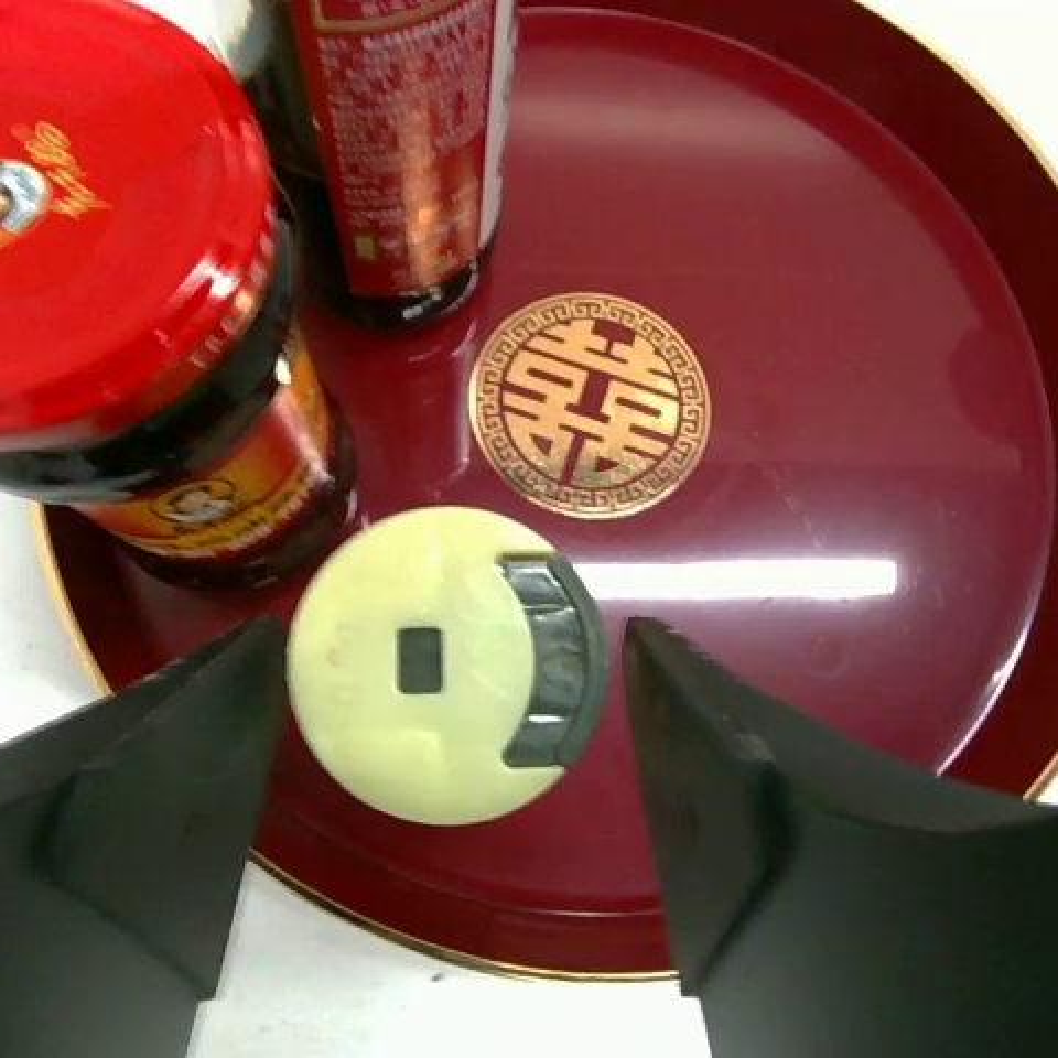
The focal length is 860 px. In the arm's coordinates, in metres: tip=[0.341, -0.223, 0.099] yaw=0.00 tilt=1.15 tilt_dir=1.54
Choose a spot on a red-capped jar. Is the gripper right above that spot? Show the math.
Red-capped jar: pixel (45, 270)
Spot straight below the gripper: (450, 636)
Gap right in the picture: about -0.053 m
Gap up in the picture: about 0.037 m
Picture right, in the arm's axes = (cos(yaw), sin(yaw)) = (cos(0.00), sin(0.00)) = (1.000, 0.000)
Picture up, in the arm's axes = (-sin(yaw), cos(yaw)) = (0.000, 1.000)
Move = gap right * picture right + gap up * picture up = -0.053 * (1.000, 0.000) + 0.037 * (0.000, 1.000) = (-0.053, 0.037) m
Goal = tip + move = (0.341, -0.223) + (-0.053, 0.037) = (0.288, -0.186) m
Distance to move = sqrt((-0.053)^2 + 0.037^2) = 0.065 m
Lined up (within 0.02 m)? 0.065 >= 0.02, so no
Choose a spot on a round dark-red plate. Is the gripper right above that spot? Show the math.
Round dark-red plate: pixel (898, 534)
Spot straight below the gripper: (450, 636)
Gap right in the picture: about 0.132 m
Gap up in the picture: about 0.043 m
Picture right, in the arm's axes = (cos(yaw), sin(yaw)) = (cos(0.00), sin(0.00)) = (1.000, 0.000)
Picture up, in the arm's axes = (-sin(yaw), cos(yaw)) = (0.000, 1.000)
Move = gap right * picture right + gap up * picture up = 0.132 * (1.000, 0.000) + 0.043 * (0.000, 1.000) = (0.132, 0.043) m
Goal = tip + move = (0.341, -0.223) + (0.132, 0.043) = (0.473, -0.180) m
Distance to move = sqrt(0.132^2 + 0.043^2) = 0.139 m
Lined up (within 0.02 m)? 0.139 >= 0.02, so no
